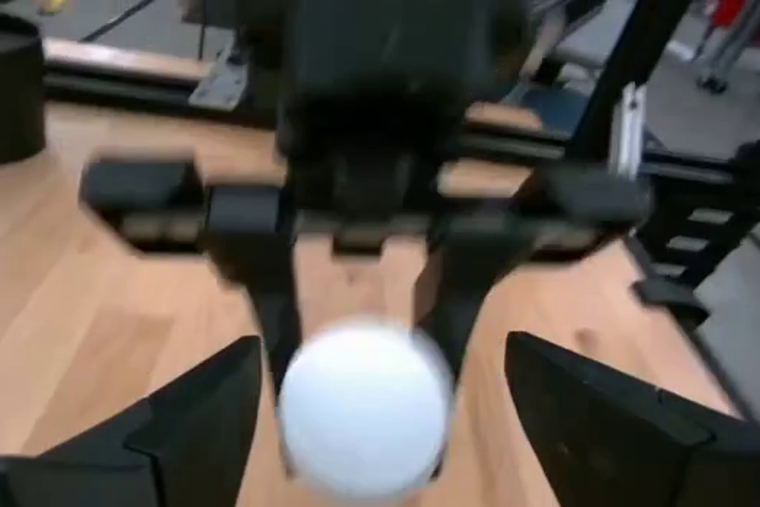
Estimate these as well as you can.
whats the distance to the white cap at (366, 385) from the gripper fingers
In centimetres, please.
1.4

